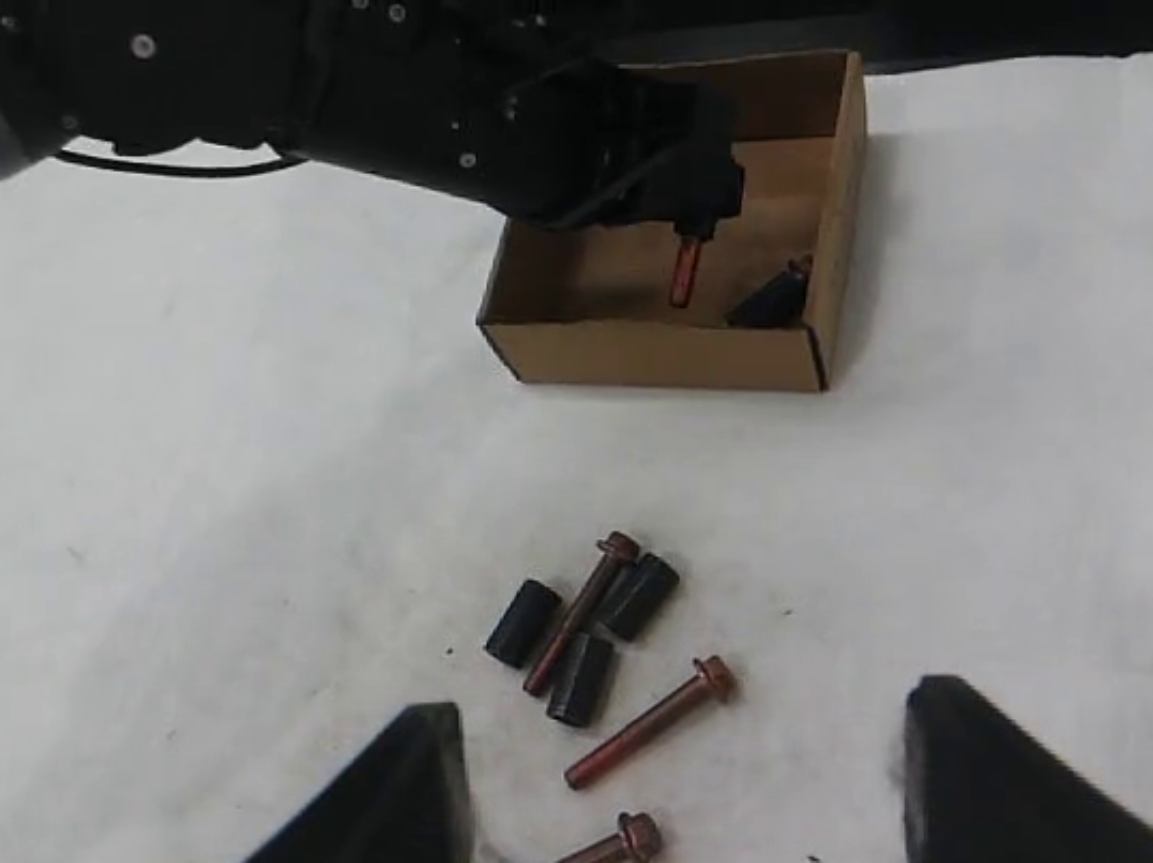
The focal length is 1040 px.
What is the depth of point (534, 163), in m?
0.37
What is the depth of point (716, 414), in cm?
46.2
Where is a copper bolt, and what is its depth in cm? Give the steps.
Location: (712, 684)
Edges: (569, 769), (729, 670)
Span in pixels = sqrt((729 - 569)**2 + (769 - 670)**2) = 188 px
True span ~ 7.1 cm
Distance = focal length * true span / span in pixels = 1040 * 7.1 / 188 = 39.3 cm
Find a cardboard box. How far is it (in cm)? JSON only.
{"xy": [584, 288], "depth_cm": 50.7}
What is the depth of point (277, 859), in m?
0.09
